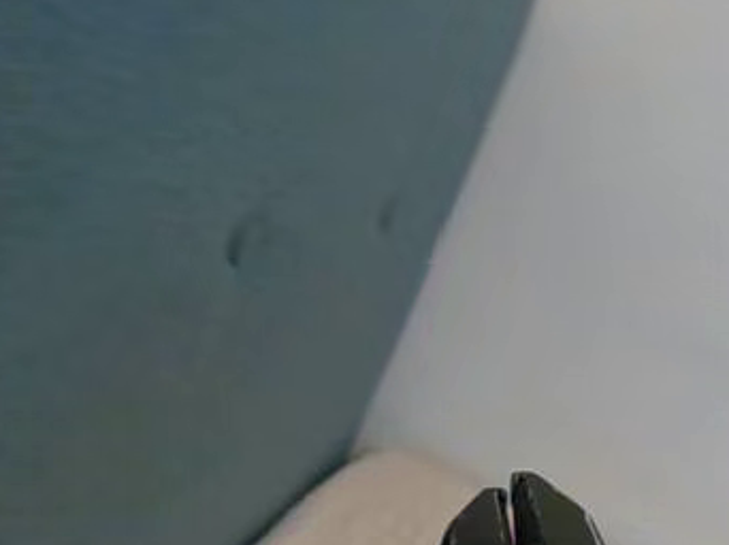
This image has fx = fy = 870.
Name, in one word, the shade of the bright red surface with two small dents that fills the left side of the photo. Teal
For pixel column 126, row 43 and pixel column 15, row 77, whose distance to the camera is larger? pixel column 126, row 43
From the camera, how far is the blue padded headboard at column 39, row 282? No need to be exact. 0.27 m
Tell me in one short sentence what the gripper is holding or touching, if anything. The fingers are close together in front of a beige object, but I can't tell whether they're holding or touching anything.
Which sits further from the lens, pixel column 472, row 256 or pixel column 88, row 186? pixel column 472, row 256
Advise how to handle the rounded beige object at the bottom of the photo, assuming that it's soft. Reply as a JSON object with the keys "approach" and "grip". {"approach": "move in slowly with the fingers open, keeping clear of the surfaces behind it", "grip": "pinch a fold or edge gently, then lift slowly"}
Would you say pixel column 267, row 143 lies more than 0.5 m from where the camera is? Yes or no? no
